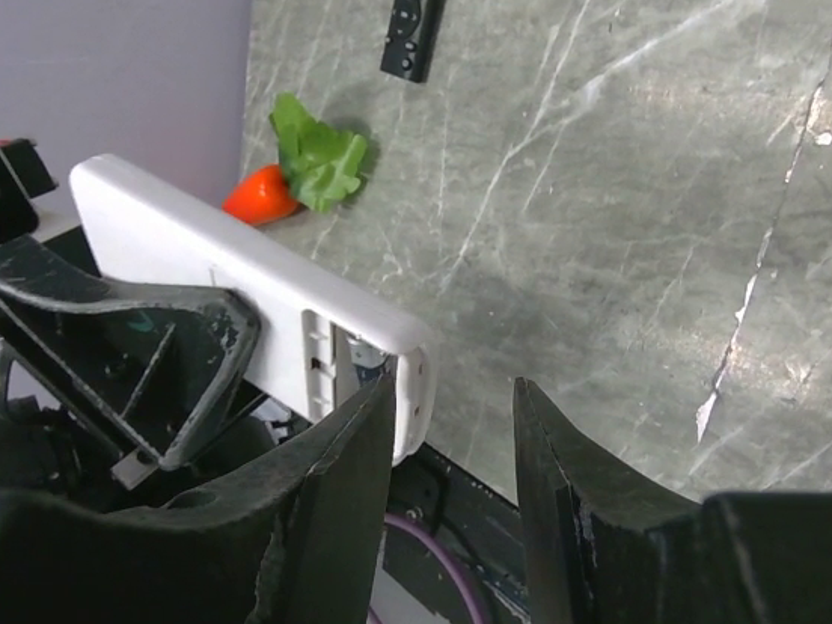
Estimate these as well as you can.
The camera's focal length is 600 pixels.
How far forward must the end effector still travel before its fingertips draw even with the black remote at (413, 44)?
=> 31.3 centimetres
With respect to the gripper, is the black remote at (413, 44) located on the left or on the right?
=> Left
